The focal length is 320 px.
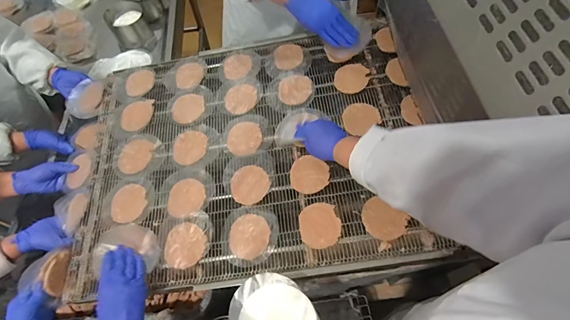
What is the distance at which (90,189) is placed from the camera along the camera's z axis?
2.487 feet

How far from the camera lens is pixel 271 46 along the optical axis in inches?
35.11

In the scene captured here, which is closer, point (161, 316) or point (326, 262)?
point (326, 262)

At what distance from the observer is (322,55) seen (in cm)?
86.7

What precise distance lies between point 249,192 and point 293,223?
0.377 feet

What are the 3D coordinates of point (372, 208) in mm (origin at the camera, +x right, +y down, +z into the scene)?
(172, 94, 633)

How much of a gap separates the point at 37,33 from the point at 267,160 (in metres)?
1.201

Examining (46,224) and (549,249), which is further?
(46,224)

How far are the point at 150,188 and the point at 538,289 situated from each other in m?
0.697

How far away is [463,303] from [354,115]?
0.556 m

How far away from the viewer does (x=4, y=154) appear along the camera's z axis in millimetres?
809

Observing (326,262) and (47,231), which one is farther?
(47,231)

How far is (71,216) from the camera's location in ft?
2.439

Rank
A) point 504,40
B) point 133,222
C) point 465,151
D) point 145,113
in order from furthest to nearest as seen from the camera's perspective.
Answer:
1. point 145,113
2. point 133,222
3. point 504,40
4. point 465,151

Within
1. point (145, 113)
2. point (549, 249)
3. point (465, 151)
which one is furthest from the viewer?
point (145, 113)

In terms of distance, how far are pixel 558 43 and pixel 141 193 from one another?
2.497 ft

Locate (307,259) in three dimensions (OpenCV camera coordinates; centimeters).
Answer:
(4.3, 19.0, 61.5)

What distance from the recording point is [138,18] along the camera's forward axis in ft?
4.126

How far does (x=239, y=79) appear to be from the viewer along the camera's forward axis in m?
0.830

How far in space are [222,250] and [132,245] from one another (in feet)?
0.587

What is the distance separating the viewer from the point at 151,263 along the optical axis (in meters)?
0.620

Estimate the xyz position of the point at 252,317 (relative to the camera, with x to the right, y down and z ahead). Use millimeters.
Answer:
(-51, 248, 510)

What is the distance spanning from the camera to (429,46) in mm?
611
